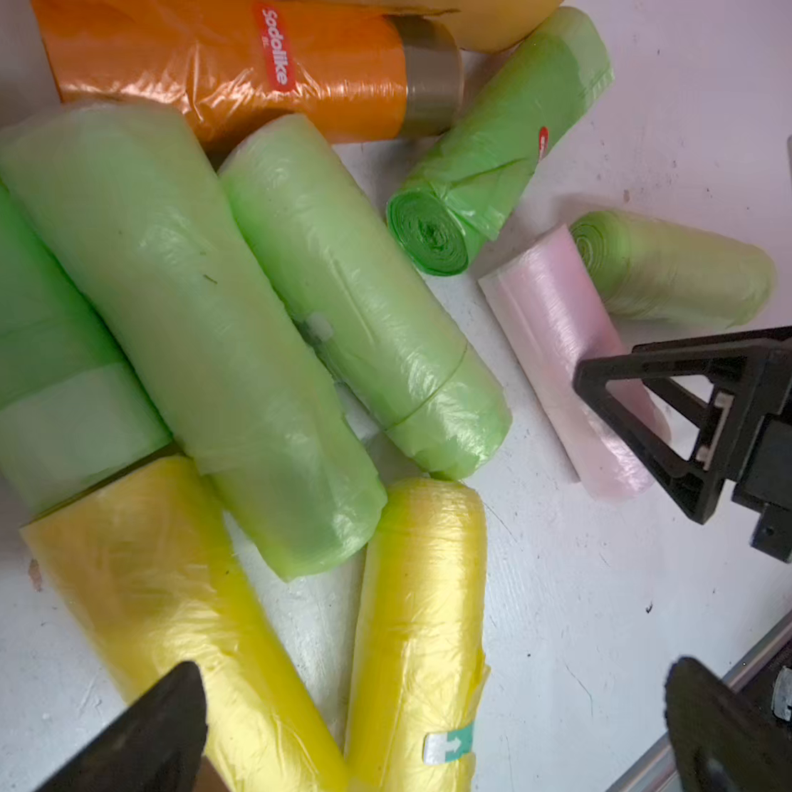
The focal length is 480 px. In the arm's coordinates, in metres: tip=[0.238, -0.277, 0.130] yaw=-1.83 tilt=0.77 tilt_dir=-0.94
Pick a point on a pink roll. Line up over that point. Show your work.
Pink roll: pixel (550, 325)
Going straight down, the gripper lands at: (282, 579)
Error right in the picture ≈ 0.108 m
Error up in the picture ≈ 0.103 m
Picture right, in the arm's axes = (cos(yaw), sin(yaw)) = (cos(-1.83), sin(-1.83)) = (-0.256, -0.967)
Picture up, in the arm's axes = (-sin(yaw), cos(yaw)) = (0.967, -0.256)
Move = error right · picture right + error up · picture up = 0.108 · (-0.256, -0.967) + 0.103 · (0.967, -0.256) = (0.072, -0.131) m
New position = tip + move = (0.238, -0.277) + (0.072, -0.131) = (0.310, -0.408) m
Length of the move = √(0.072² + (-0.131)²) = 0.149 m
Lined up before moving (within 0.02 m)? 0.149 ≥ 0.02, so no
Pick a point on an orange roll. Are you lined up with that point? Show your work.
Orange roll: pixel (248, 66)
Going straight down, the gripper lands at: (282, 579)
Error right in the picture ≈ -0.028 m
Error up in the picture ≈ 0.166 m
Picture right, in the arm's axes = (cos(yaw), sin(yaw)) = (cos(-1.83), sin(-1.83)) = (-0.256, -0.967)
Picture up, in the arm's axes = (-sin(yaw), cos(yaw)) = (0.967, -0.256)
Move = error right · picture right + error up · picture up = -0.028 · (-0.256, -0.967) + 0.166 · (0.967, -0.256) = (0.168, -0.015) m
New position = tip + move = (0.238, -0.277) + (0.168, -0.015) = (0.406, -0.292) m
Length of the move = √(0.168² + (-0.015)²) = 0.169 m
Lined up (within 0.02 m)? 0.169 ≥ 0.02, so no
